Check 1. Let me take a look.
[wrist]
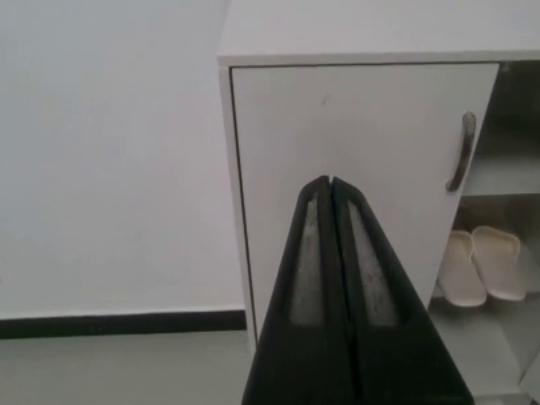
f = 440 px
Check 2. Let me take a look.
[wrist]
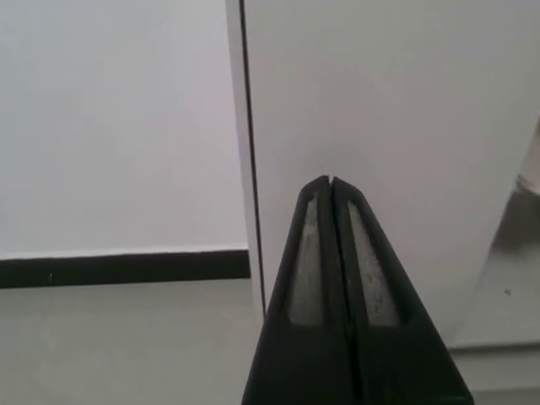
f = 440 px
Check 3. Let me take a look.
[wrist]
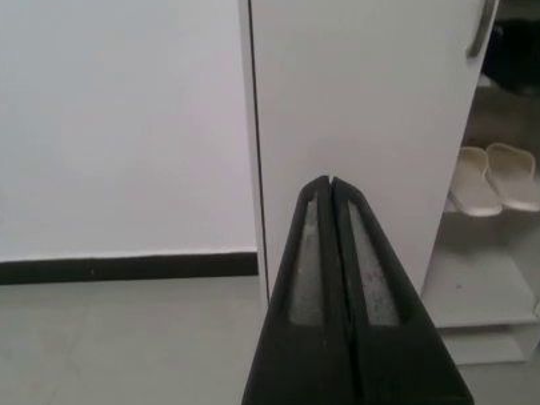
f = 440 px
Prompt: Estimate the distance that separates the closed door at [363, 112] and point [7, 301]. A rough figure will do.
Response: 86 cm.

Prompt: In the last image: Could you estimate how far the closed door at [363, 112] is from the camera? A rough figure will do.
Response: 45 cm.

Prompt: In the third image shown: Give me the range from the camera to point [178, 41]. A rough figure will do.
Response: 66 cm.

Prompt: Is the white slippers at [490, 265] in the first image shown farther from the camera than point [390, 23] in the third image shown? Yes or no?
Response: Yes.

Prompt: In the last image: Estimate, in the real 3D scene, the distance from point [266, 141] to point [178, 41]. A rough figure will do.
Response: 30 cm.

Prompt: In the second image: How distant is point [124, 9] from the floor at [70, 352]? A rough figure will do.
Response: 51 cm.

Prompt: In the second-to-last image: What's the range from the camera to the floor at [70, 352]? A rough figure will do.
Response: 70 cm.

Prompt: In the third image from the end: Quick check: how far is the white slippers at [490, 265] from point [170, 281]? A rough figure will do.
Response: 60 cm.

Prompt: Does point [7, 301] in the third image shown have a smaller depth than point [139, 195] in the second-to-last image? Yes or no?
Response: No.

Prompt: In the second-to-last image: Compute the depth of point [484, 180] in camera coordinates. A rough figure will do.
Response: 37 cm.

